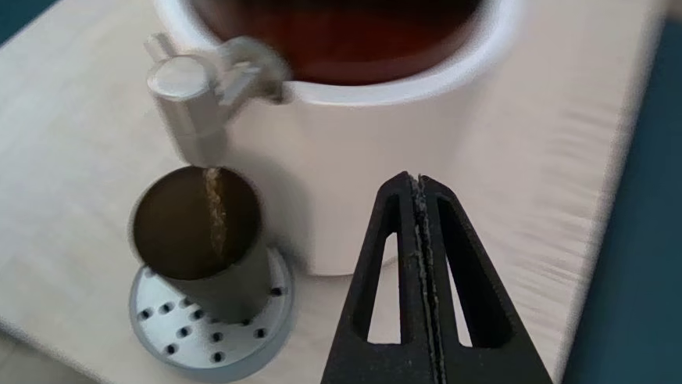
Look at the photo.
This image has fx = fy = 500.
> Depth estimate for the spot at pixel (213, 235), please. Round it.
It's about 12 inches away.
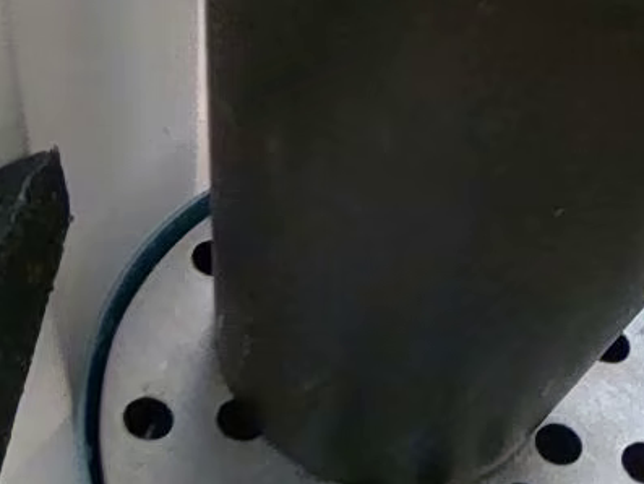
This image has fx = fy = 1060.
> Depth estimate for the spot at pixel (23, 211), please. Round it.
It's about 5 inches away.
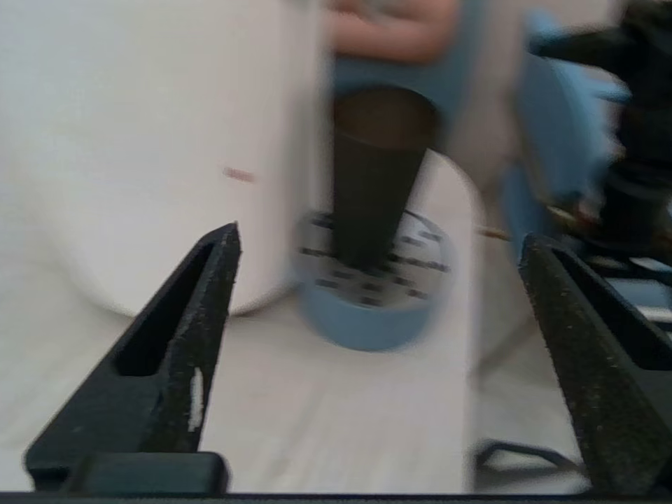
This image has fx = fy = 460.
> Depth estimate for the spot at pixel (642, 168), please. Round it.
It's about 17 inches away.
